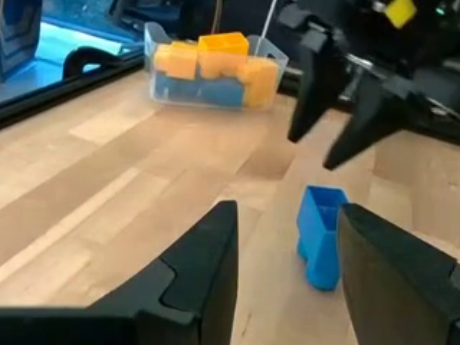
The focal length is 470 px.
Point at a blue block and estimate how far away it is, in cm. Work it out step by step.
Position in the image: (318, 217)
Edges: (313, 286), (325, 187)
Apparent size = sqrt((325 - 313)^2 + (286 - 187)^2) = 100 px
Actual size ≈ 7.9 cm
Depth = focal length * actual size / apparent size = 470 * 7.9 / 100 = 37.1 cm
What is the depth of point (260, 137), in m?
0.603
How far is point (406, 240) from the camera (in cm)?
8.3
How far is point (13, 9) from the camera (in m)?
2.753
